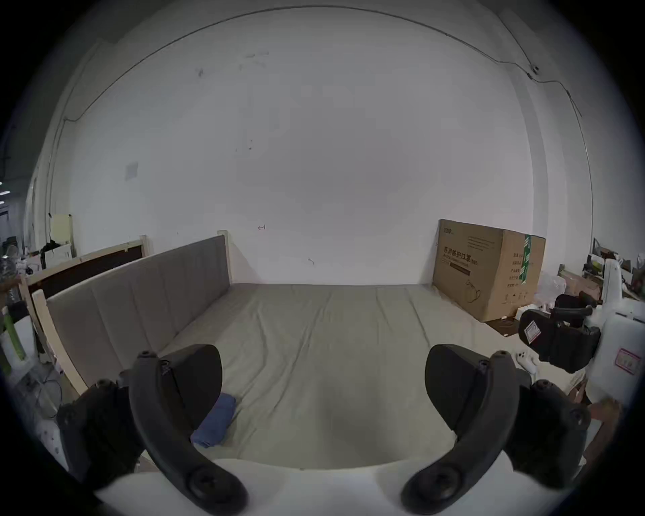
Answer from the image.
What is the depth value of point column 398, row 224? I need it in m.
Answer: 1.22
Checking: how far is point column 171, row 196 from my camera right now? I need it in m.
Answer: 1.13
Checking: how far is point column 309, row 223 from my camera right now? I need it in m.
Answer: 1.22
